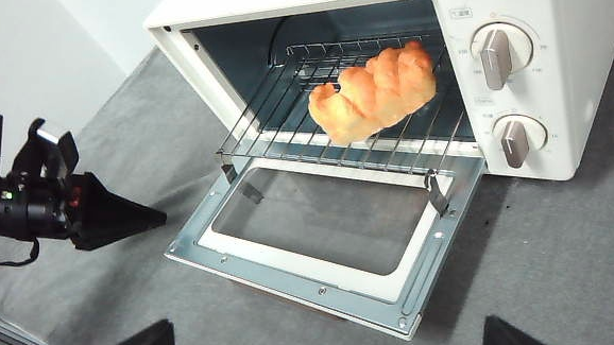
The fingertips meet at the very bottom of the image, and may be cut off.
<question>fingertips to the lumpy golden bread at [381, 91], full move in tool frame pls</question>
<answer>Right: 4.2 cm, then up: 2.8 cm, then forward: 28.8 cm.</answer>
<question>What's the along-axis gap between the gripper tips and the rack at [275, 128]?</question>
<answer>Approximately 44.1 cm.</answer>
<question>Compared with the jaws, is the rack on the left or the right?</question>
<answer>Left.</answer>
<question>Forward gap along the gripper's axis between gripper tips and the oven?</question>
<answer>Approximately 34.7 cm.</answer>
